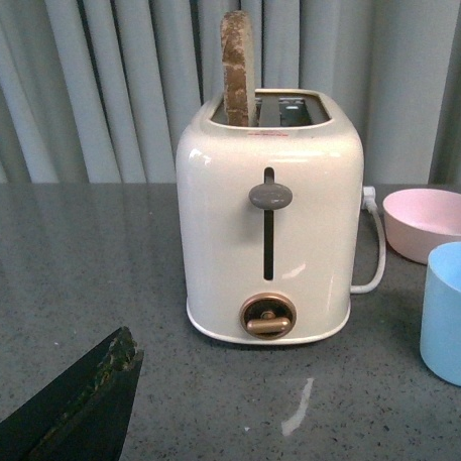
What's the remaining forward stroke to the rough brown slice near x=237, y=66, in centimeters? 23.4
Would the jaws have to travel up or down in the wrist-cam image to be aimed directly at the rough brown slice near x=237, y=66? up
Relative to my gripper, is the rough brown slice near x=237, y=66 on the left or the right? left
